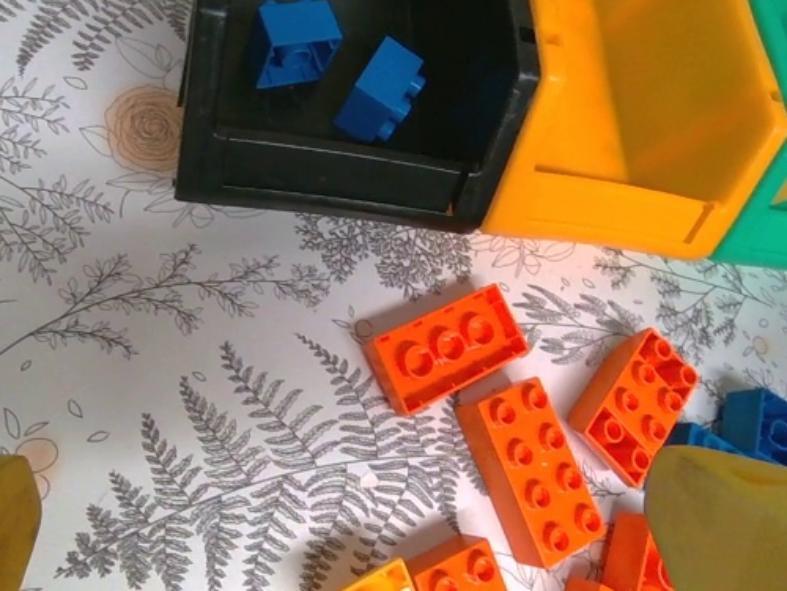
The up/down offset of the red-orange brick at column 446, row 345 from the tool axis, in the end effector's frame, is 0.070 meters down.
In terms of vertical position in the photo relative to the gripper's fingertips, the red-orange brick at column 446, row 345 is further up.
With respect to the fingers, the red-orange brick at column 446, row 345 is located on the right.
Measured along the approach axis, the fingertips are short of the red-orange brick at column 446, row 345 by 0.139 meters.
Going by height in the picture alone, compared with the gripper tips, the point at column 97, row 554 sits lower.
